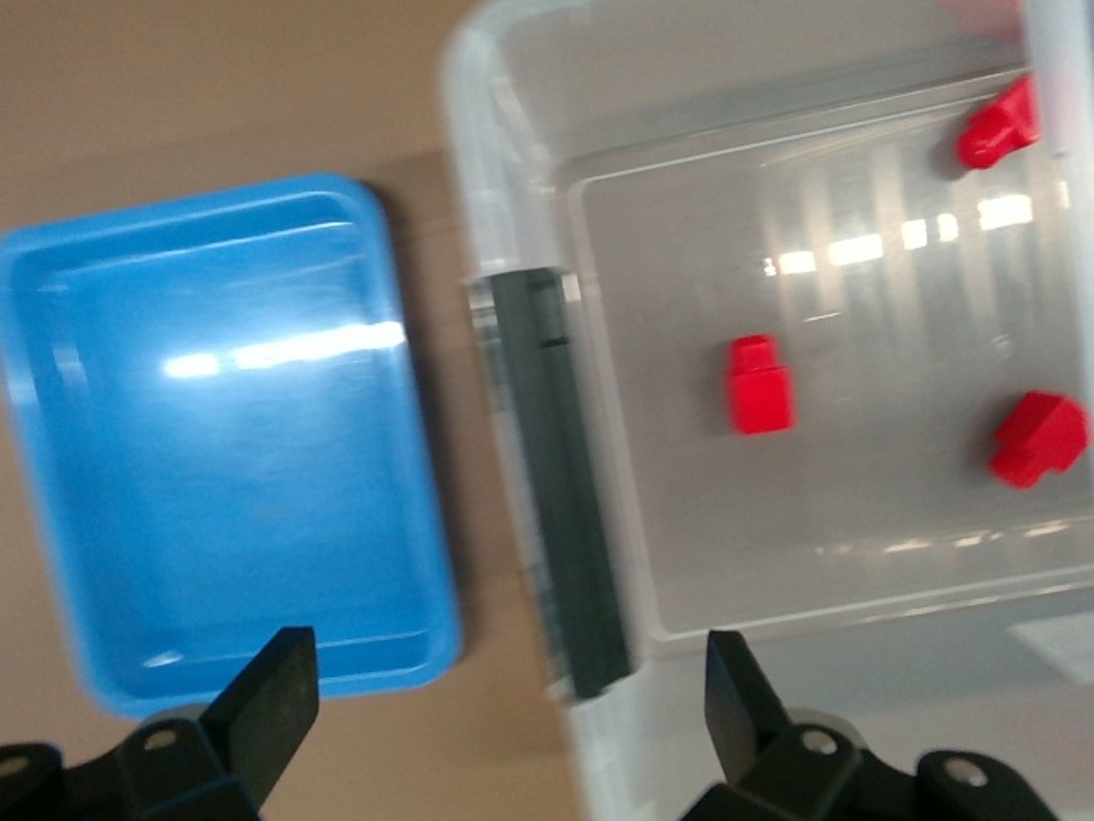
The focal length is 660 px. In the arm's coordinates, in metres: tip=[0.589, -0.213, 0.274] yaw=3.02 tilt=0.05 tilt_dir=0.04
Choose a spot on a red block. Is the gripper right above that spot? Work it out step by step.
Red block: pixel (758, 380)
Where the gripper would land: (539, 547)
Error right in the image ≈ 0.120 m
Error up in the image ≈ 0.059 m
Image right, in the arm's axes = (cos(yaw), sin(yaw)) = (cos(3.02), sin(3.02)) = (-0.993, 0.121)
Image up, in the arm's axes = (-sin(yaw), cos(yaw)) = (-0.121, -0.993)
Move = error right · image right + error up · image up = 0.120 · (-0.993, 0.121) + 0.059 · (-0.121, -0.993) = (-0.126, -0.044) m
Goal = tip + move = (0.589, -0.213) + (-0.126, -0.044) = (0.463, -0.257) m
Distance to move = √((-0.126)² + (-0.044)²) = 0.133 m
Lined up (within 0.02 m)? 0.133 ≥ 0.02, so no
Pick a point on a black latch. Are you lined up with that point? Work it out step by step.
Black latch: pixel (558, 498)
Where the gripper would land: (539, 547)
Error right in the image ≈ 0.008 m
Error up in the image ≈ 0.020 m
Image right, in the arm's axes = (cos(yaw), sin(yaw)) = (cos(3.02), sin(3.02)) = (-0.993, 0.121)
Image up, in the arm's axes = (-sin(yaw), cos(yaw)) = (-0.121, -0.993)
Move = error right · image right + error up · image up = 0.008 · (-0.993, 0.121) + 0.020 · (-0.121, -0.993) = (-0.010, -0.019) m
Goal = tip + move = (0.589, -0.213) + (-0.010, -0.019) = (0.579, -0.232) m
Distance to move = √((-0.010)² + (-0.019)²) = 0.021 m
Lined up (within 0.02 m)? 0.021 ≥ 0.02, so no
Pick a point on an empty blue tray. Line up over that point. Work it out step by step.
Empty blue tray: pixel (221, 447)
Where the gripper would land: (539, 547)
Error right in the image ≈ -0.230 m
Error up in the image ≈ 0.019 m
Image right, in the arm's axes = (cos(yaw), sin(yaw)) = (cos(3.02), sin(3.02)) = (-0.993, 0.121)
Image up, in the arm's axes = (-sin(yaw), cos(yaw)) = (-0.121, -0.993)
Move = error right · image right + error up · image up = -0.230 · (-0.993, 0.121) + 0.019 · (-0.121, -0.993) = (0.226, -0.047) m
Goal = tip + move = (0.589, -0.213) + (0.226, -0.047) = (0.815, -0.260) m
Distance to move = √(0.226² + (-0.047)²) = 0.231 m
Lined up before the move (within 0.02 m)? 0.231 ≥ 0.02, so no
